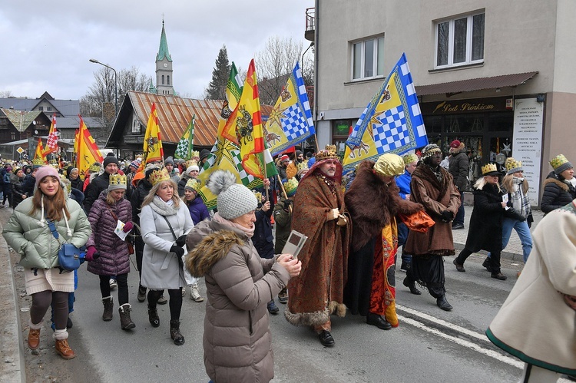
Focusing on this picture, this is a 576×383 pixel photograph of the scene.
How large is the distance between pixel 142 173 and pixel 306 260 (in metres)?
3.92

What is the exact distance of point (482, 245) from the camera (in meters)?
7.34

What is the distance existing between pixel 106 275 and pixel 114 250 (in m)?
0.31

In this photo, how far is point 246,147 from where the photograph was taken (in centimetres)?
571

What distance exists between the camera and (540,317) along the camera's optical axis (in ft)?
8.36

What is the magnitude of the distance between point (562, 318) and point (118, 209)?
180 inches

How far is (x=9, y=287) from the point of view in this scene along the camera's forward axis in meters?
6.42

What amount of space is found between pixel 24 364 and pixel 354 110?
16.1 m

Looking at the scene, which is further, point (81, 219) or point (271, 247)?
point (271, 247)

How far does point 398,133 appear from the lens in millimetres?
6562

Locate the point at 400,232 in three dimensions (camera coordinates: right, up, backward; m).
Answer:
(1.88, -0.68, -7.73)

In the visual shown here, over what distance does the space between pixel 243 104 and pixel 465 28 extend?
12084 mm

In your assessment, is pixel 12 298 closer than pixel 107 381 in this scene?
No

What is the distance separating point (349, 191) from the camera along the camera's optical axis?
5.27m

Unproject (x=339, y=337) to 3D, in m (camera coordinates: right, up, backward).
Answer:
(0.54, -1.55, -4.94)

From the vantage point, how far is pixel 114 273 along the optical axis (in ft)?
17.2

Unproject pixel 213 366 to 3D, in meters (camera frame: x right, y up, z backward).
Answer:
(-0.45, -1.05, -2.77)

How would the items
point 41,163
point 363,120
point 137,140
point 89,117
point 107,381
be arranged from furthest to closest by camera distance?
point 89,117 > point 137,140 > point 41,163 > point 363,120 > point 107,381

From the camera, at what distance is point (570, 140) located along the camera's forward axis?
1337 centimetres

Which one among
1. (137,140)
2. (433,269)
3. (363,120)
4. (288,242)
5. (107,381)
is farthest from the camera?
(137,140)

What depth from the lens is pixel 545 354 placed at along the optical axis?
254cm

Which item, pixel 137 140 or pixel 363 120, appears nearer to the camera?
pixel 363 120

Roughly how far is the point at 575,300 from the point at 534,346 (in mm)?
340
